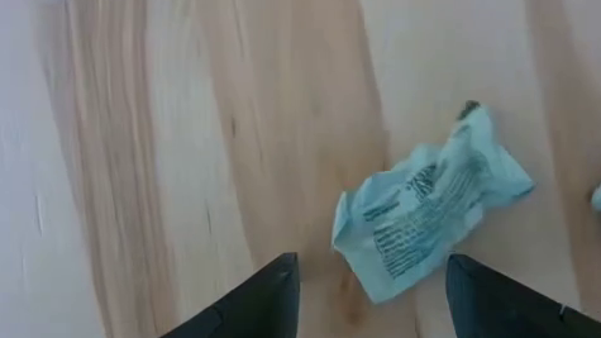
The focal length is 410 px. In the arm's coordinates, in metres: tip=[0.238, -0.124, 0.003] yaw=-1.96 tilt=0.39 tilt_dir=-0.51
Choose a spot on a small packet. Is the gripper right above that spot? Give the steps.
Small packet: at (414, 209)
Spot straight below the gripper: (375, 271)
Error right in the image ≈ 0.009 m
Error up in the image ≈ 0.017 m
Image right, in the arm's axes = (cos(yaw), sin(yaw)) = (cos(-1.96), sin(-1.96)) = (-0.379, -0.925)
Image up, in the arm's axes = (-sin(yaw), cos(yaw)) = (0.925, -0.379)
Move = error right × image right + error up × image up = 0.009 × (-0.379, -0.925) + 0.017 × (0.925, -0.379) = (0.012, -0.015) m
Goal = tip + move = (0.238, -0.124) + (0.012, -0.015) = (0.250, -0.139) m
Distance to move = √(0.012² + (-0.015)²) = 0.019 m
Lined up (within 0.02 m)? 0.019 < 0.02, so yes
